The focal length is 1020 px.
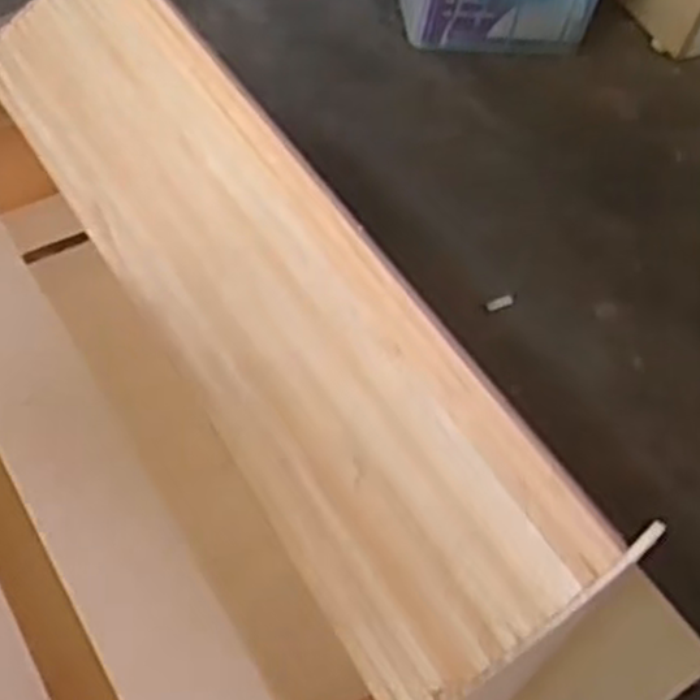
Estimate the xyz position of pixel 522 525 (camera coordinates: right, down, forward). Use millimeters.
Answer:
(93, 95, 583)

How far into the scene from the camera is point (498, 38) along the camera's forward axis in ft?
4.371

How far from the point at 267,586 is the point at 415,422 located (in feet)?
0.902

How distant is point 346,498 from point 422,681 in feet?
0.365

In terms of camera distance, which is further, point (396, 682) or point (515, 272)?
point (515, 272)

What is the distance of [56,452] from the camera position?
62.8 centimetres

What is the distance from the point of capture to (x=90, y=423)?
0.639 m

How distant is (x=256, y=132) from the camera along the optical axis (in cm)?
70.1

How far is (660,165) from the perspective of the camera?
49.75 inches

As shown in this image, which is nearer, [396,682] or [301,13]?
[396,682]

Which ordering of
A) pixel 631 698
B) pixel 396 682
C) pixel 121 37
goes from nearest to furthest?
1. pixel 396 682
2. pixel 121 37
3. pixel 631 698

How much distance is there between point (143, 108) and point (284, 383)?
0.251 m

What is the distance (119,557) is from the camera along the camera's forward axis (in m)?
0.612

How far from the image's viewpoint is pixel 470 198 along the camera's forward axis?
1.175 m

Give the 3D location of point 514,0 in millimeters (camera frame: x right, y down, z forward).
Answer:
(205, -437, 1278)

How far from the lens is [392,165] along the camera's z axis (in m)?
1.206

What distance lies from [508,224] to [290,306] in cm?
53.6

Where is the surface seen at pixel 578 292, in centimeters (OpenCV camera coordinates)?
(23.8, -6.2, 110.3)

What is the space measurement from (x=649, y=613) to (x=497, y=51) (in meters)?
0.766

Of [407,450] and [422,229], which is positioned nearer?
[407,450]

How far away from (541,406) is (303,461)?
1.634 ft

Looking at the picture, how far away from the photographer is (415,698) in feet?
1.951

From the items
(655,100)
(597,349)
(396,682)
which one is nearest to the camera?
(396,682)
